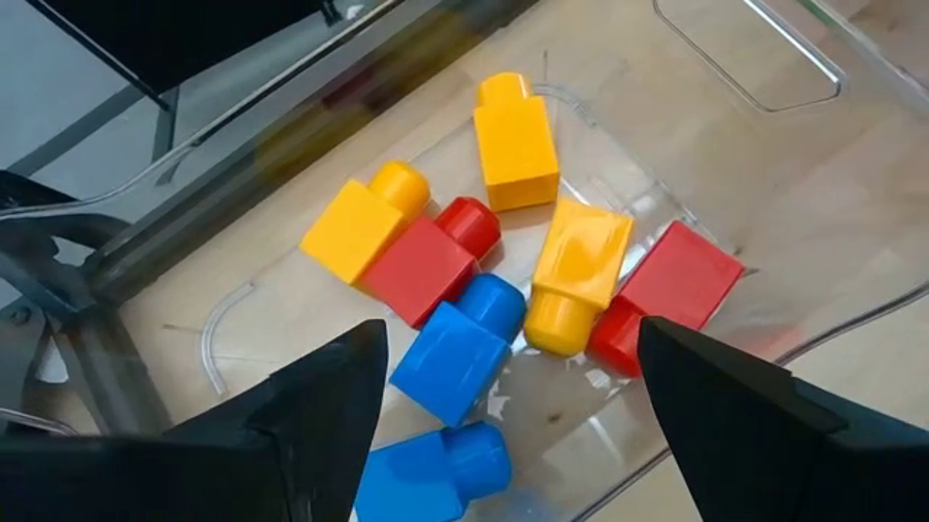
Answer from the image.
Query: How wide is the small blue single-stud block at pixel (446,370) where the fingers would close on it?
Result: Just about 3 cm.
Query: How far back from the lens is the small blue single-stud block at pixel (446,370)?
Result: Its depth is about 18 cm.
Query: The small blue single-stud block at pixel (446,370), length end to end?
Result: About 6 cm.
